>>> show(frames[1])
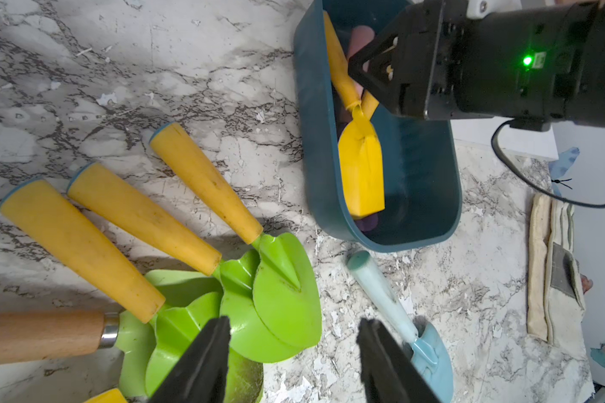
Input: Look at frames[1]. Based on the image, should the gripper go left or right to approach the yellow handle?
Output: left
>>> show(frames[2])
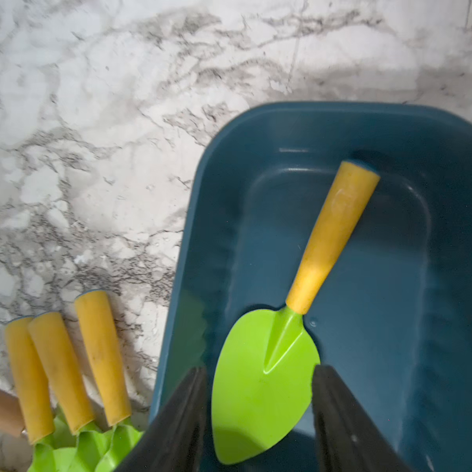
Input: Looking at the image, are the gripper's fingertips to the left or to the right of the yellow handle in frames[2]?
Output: left
